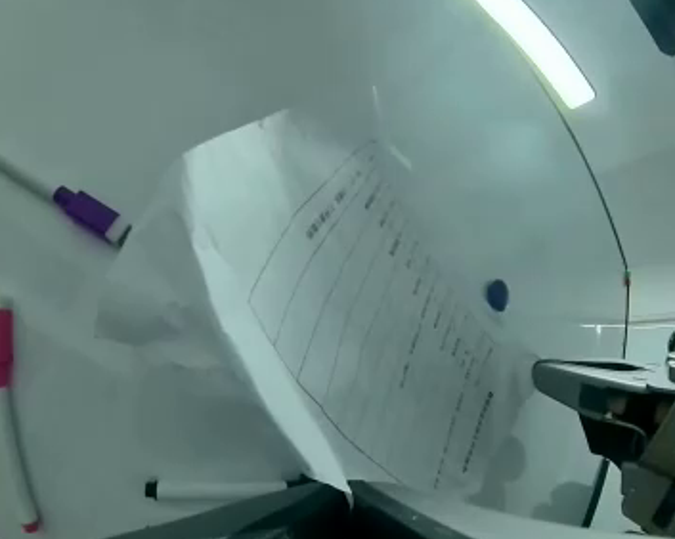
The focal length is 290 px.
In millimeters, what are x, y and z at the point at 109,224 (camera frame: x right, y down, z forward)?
(-115, -29, 130)

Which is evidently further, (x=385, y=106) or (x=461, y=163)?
(x=461, y=163)

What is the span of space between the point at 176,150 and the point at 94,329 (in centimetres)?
11.0

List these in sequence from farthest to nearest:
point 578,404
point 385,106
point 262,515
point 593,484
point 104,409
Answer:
1. point 593,484
2. point 385,106
3. point 578,404
4. point 104,409
5. point 262,515

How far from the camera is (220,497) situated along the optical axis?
0.123 meters

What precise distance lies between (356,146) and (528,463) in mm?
401

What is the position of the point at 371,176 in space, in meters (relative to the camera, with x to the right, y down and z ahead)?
(0.025, -0.070, 0.218)

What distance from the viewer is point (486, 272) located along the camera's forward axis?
0.874ft

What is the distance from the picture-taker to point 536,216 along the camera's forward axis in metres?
0.353

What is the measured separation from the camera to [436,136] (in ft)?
0.891

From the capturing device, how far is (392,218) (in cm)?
22.0

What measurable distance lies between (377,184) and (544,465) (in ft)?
1.386

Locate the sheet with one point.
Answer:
(362,316)

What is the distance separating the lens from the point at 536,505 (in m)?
0.270

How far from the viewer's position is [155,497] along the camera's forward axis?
108 mm

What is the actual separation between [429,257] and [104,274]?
22.0 centimetres

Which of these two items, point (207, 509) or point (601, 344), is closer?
point (207, 509)

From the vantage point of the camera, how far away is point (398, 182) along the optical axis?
0.758 ft
